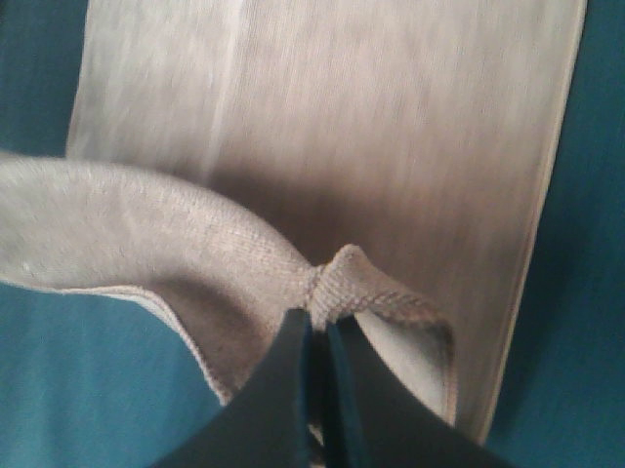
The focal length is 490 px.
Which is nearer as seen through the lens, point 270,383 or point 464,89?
point 270,383

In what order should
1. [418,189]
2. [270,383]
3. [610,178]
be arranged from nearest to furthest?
[270,383], [610,178], [418,189]

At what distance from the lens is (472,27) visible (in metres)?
0.22

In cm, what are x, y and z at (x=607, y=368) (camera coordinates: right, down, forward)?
(11.2, 5.7, 18.7)

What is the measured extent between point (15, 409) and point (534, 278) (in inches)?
15.61

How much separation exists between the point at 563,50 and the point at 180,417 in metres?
0.27

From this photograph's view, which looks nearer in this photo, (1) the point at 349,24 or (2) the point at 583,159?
(2) the point at 583,159

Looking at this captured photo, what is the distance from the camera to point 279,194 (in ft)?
0.87

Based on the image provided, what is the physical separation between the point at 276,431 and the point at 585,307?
16.5cm

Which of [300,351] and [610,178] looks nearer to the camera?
[300,351]

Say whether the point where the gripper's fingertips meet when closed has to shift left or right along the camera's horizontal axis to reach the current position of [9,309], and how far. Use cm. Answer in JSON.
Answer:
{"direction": "left", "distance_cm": 24.4}

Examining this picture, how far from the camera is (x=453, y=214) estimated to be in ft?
0.71

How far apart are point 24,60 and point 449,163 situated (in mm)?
364

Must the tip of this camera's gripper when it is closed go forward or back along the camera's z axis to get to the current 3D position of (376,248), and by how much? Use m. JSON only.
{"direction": "forward", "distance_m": 0.115}

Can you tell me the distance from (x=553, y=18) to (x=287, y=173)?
0.14m

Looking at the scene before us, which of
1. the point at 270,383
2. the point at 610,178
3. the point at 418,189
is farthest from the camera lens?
the point at 418,189

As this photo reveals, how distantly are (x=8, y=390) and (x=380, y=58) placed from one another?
38.5 cm

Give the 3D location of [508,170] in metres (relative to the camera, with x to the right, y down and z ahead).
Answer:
(0.082, -0.020, 0.206)

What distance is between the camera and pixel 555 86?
0.650 feet

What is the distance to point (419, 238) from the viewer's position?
225 millimetres

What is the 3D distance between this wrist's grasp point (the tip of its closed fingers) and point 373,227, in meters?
0.12

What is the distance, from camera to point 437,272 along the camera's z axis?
22.0 centimetres

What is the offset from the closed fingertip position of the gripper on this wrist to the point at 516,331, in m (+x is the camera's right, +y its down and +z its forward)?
(0.084, 0.016, 0.083)

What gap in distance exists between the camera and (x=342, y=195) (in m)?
0.25

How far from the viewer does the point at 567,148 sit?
0.639ft

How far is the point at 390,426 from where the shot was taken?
7.0cm

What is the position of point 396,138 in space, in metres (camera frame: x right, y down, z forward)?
(0.040, -0.037, 0.232)
